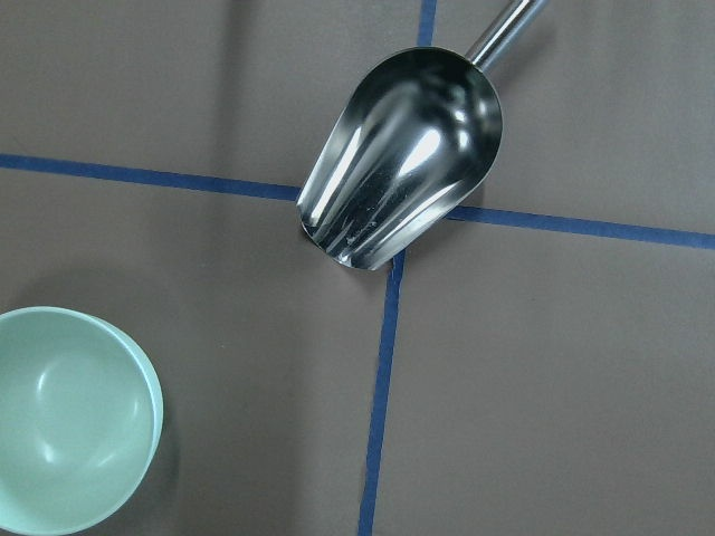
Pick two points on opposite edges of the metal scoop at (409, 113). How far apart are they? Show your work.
Real size ≈ 9.6 cm
Edge pixels: (357, 85), (494, 159)
Apparent size = √((494 - 357)² + (159 - 85)²) = 156 px
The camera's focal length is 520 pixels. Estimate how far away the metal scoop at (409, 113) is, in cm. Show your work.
Distance from the camera = focal length × real size / apparent size = 520 × 9.6 / 156 = 32.0 cm
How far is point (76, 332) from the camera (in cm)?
33.4
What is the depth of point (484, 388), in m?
0.354
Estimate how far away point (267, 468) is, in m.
0.358
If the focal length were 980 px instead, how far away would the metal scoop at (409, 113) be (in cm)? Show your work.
Distance from the camera = focal length × real size / apparent size = 980 × 9.6 / 156 = 60.3 cm
